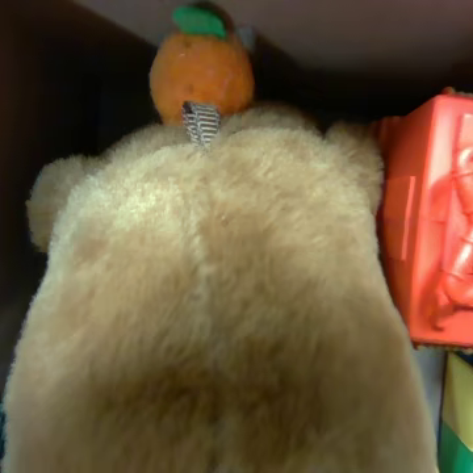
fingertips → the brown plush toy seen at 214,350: 4 centimetres
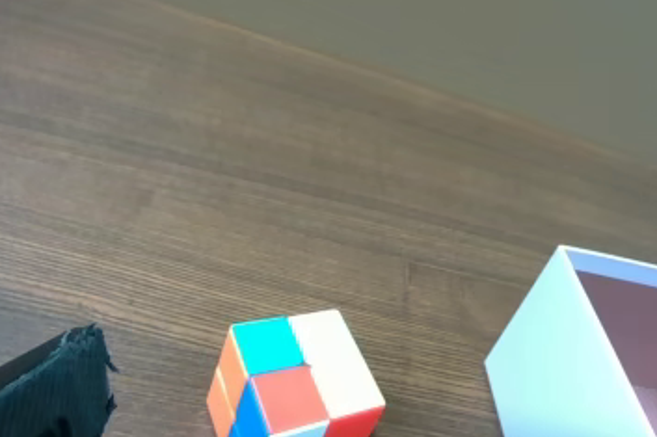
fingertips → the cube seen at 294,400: 14 centimetres
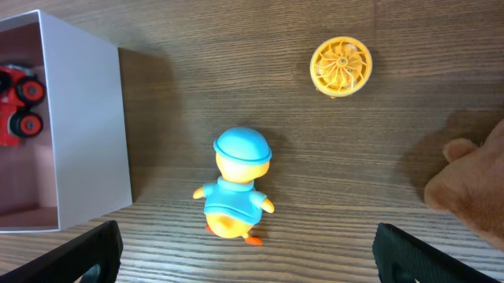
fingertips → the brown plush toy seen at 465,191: 17 centimetres
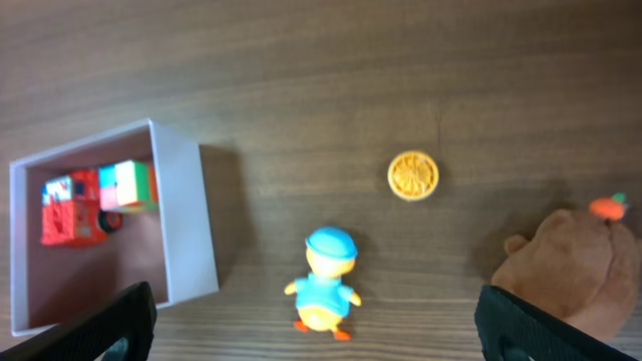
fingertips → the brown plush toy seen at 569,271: 26 centimetres
